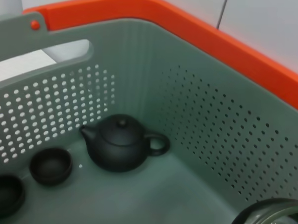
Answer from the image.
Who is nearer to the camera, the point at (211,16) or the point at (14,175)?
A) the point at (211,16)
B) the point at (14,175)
A) the point at (211,16)

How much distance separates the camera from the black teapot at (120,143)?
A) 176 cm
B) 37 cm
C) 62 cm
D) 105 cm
B) 37 cm

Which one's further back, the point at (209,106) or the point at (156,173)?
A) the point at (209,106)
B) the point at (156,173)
B) the point at (156,173)

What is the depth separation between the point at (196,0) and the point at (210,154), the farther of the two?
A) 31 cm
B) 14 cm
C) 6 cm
C) 6 cm

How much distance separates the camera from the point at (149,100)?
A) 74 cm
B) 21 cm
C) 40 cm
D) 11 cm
C) 40 cm

